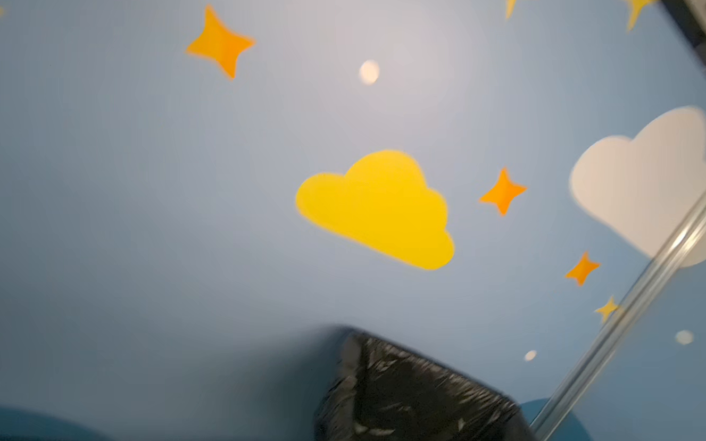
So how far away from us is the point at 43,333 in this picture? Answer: 45.1 centimetres.
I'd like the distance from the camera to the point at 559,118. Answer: 48.0 centimetres.
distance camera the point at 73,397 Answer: 49.0 centimetres.
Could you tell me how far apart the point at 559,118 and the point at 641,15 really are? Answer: 14.3 centimetres.
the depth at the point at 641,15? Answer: 45.1 centimetres.
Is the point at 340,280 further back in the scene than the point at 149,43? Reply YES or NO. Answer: YES.
